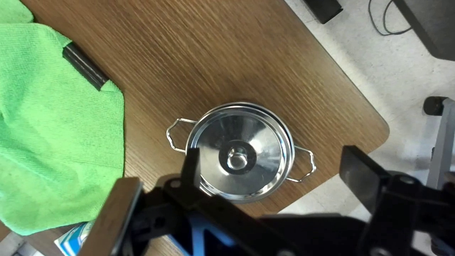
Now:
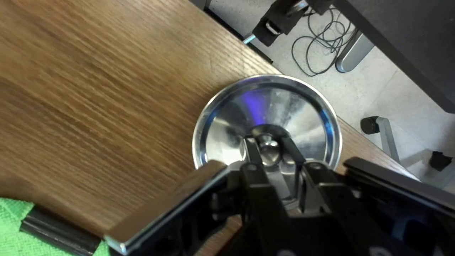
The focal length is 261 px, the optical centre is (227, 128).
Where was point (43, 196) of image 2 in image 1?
[79, 37]
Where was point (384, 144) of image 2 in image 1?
[440, 128]
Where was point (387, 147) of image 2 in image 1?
[442, 131]
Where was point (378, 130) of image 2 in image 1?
[441, 113]
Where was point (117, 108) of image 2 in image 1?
out of view
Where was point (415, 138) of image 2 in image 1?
out of view
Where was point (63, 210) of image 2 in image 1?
[89, 51]
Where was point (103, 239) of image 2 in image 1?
[111, 80]
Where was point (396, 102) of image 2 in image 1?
out of view
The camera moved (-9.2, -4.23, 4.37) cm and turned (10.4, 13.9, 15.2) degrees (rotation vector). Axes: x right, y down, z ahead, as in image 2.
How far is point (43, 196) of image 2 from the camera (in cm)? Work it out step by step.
Match in image 1: (79, 37)
Lens distortion: small
Without the rotation = (79, 37) rotated by (-10.4, -13.9, -15.2) degrees = (-29, 132)
Disparity in x = -29 − 43 = -72 px
Pixels from centre = -29 − 227 = -256 px
Depth = (focal length × move right − pixels from centre × move ahead) ÷ disparity = (261 × (-9.2) − (-256) × 4.37) ÷ (-72) = (-2401.2 − (-1118.72)) ÷ (-72) = -1282.48 ÷ (-72) = 17.8 cm
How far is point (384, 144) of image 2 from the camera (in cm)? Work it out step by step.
Match in image 1: (440, 128)
Lens distortion: small
Without the rotation = (440, 128) rotated by (-10.4, -13.9, -15.2) degrees = (350, 131)
Disparity in x = 350 − 384 = -34 px
Pixels from centre = 350 − 227 = 123 px
Depth = (focal length × move right − pixels from centre × move ahead) ÷ disparity = (261 × (-9.2) − 123 × 4.37) ÷ (-34) = (-2401.2 − 537.51) ÷ (-34) = -2938.71 ÷ (-34) = 86.4 cm
